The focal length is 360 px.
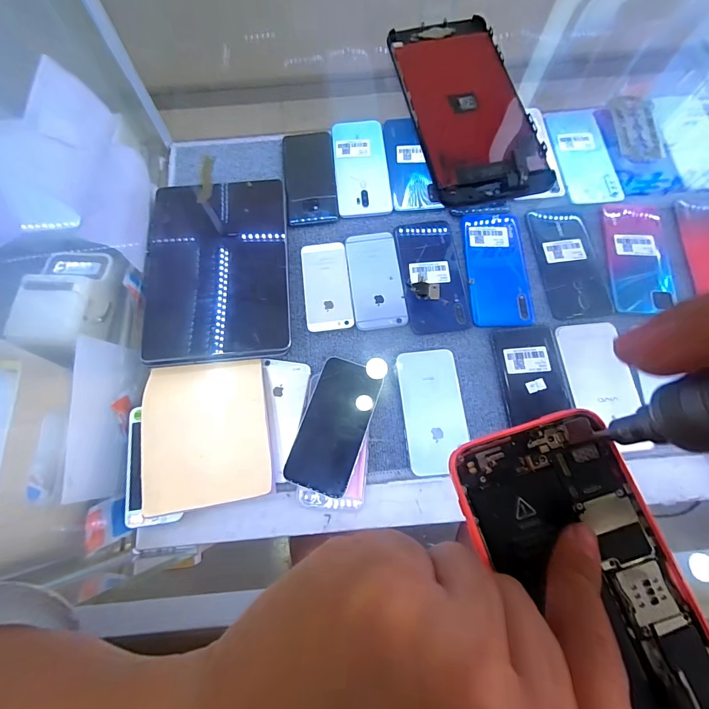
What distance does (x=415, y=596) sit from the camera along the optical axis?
6.8 cm

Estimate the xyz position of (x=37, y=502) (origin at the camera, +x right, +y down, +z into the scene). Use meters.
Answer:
(-0.280, 0.131, 0.316)

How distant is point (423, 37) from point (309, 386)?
32.0 cm

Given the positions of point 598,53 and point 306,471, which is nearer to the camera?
point 306,471

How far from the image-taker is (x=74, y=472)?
344 mm

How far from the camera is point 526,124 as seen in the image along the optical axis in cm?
17.9

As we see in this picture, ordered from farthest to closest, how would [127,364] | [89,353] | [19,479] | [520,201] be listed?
1. [520,201]
2. [127,364]
3. [89,353]
4. [19,479]

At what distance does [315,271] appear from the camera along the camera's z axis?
46.3 cm

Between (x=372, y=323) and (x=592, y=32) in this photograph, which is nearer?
(x=372, y=323)

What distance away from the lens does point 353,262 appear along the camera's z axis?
46.8cm

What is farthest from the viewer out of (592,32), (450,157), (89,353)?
(592,32)

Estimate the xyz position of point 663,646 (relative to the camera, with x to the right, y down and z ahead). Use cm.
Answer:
(9.8, 9.2, 11.3)

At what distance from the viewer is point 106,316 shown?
1.393ft

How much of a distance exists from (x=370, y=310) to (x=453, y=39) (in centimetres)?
28.0

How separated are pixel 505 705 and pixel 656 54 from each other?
190.9 centimetres

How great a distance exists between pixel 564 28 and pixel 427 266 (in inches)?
55.94

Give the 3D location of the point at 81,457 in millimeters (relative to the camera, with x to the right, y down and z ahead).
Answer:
(-269, 101, 352)

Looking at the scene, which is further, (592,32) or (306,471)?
(592,32)

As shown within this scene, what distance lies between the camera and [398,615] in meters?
0.064

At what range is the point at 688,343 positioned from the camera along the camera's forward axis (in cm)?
7.6

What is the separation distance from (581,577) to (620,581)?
25mm

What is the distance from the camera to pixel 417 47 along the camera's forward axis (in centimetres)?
19.8

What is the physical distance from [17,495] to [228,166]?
459 millimetres
